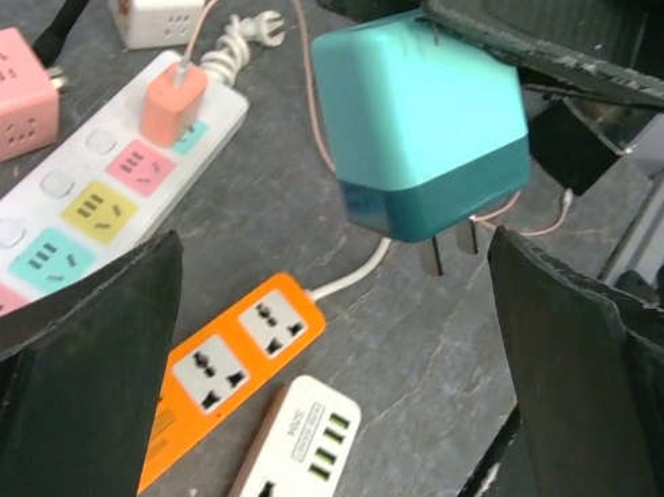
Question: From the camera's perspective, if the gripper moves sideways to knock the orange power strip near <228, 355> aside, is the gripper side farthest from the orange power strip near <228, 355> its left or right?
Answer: right

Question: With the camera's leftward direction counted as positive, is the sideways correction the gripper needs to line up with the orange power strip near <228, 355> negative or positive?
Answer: positive

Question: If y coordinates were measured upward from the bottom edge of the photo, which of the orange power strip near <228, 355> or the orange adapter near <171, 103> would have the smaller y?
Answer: the orange power strip

